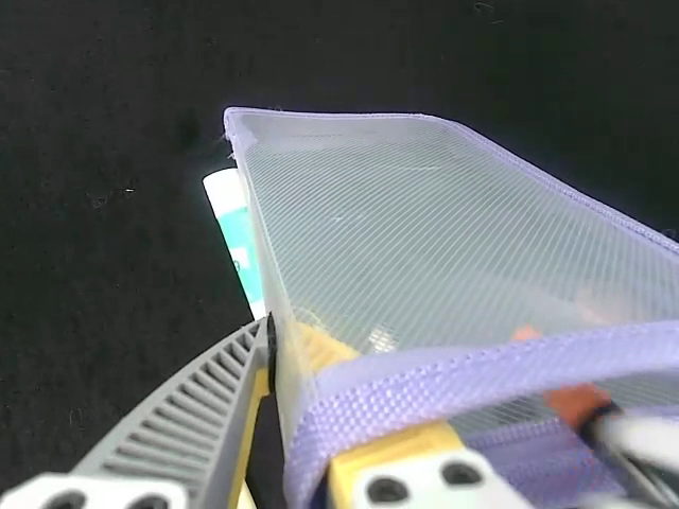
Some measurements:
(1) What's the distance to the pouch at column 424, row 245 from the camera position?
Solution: 225 mm
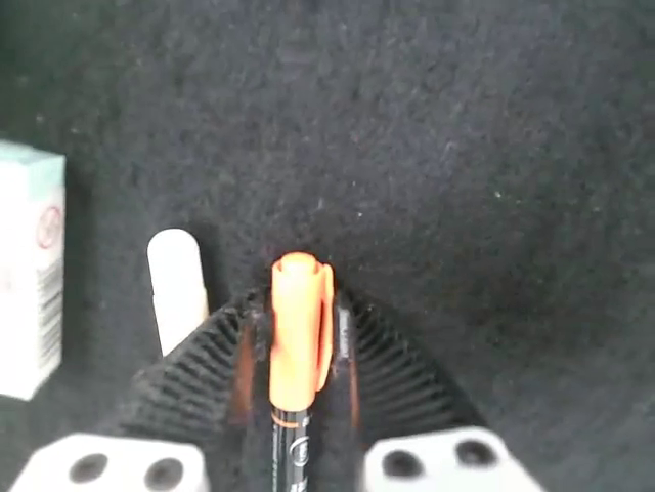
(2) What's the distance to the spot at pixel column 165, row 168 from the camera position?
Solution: 115 mm
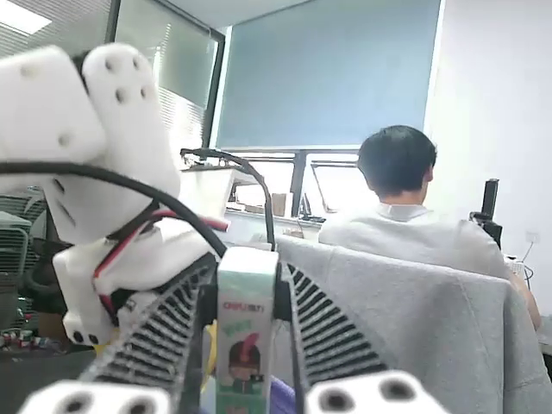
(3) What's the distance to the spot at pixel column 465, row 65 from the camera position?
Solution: 1961 mm
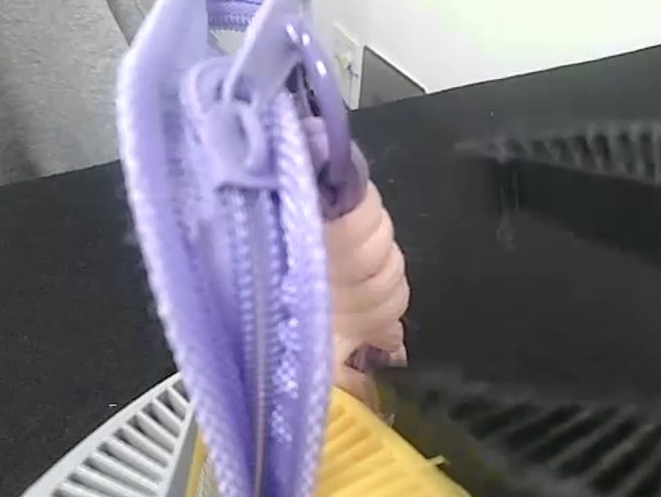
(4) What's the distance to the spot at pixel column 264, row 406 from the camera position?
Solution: 90 mm
